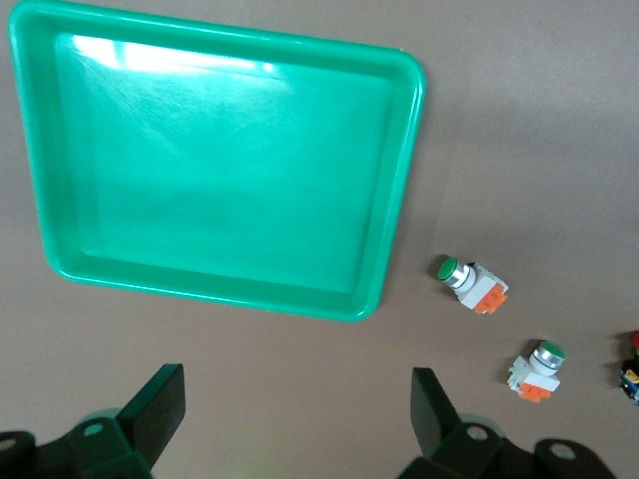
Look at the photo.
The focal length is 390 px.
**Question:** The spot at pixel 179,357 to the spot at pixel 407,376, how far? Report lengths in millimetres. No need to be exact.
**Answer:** Around 269 millimeters.

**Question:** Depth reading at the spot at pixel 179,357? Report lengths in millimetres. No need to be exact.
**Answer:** Around 453 millimeters.

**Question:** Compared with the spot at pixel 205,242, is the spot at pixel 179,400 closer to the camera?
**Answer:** Yes.

